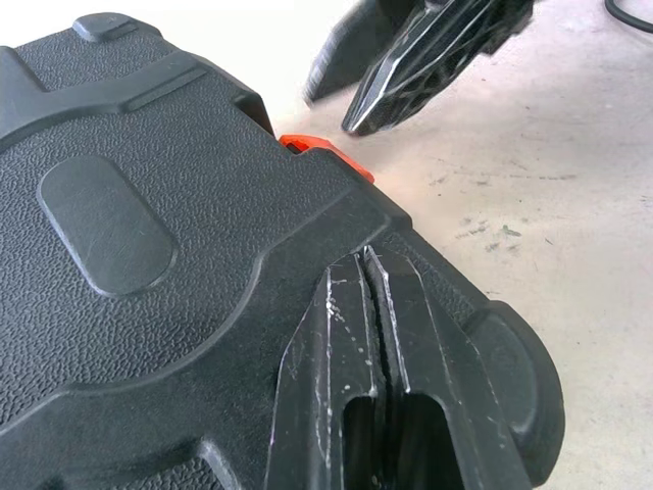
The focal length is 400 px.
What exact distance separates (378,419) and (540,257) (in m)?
0.123

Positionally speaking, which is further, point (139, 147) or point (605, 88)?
point (605, 88)

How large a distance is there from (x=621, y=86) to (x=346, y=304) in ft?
0.750

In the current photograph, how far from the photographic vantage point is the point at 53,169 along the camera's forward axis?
0.426ft

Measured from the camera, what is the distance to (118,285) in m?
0.101

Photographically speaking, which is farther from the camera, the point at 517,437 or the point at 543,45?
the point at 543,45

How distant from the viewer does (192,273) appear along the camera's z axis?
0.105 metres

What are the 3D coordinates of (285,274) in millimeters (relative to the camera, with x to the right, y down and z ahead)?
(-11, 8, 104)

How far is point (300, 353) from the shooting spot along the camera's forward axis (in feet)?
0.214

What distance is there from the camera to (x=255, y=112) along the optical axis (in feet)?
0.511

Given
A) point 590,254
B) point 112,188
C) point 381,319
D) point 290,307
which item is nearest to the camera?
point 381,319

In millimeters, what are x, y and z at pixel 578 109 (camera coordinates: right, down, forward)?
(125, -68, 202)

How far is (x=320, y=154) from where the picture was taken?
0.133 meters

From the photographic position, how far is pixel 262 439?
78 mm

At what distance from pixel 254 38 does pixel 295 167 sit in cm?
15.0

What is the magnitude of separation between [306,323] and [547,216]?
134mm

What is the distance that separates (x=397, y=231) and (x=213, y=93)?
0.093 m

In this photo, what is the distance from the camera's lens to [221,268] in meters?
0.106

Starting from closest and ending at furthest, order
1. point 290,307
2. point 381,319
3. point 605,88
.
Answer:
point 381,319, point 290,307, point 605,88

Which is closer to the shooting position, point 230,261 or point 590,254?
point 230,261

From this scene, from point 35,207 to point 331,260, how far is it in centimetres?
9.1

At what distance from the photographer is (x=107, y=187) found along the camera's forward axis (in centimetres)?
12.4

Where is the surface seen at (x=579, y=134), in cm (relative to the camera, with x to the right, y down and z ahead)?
(12.0, -5.3, 19.2)
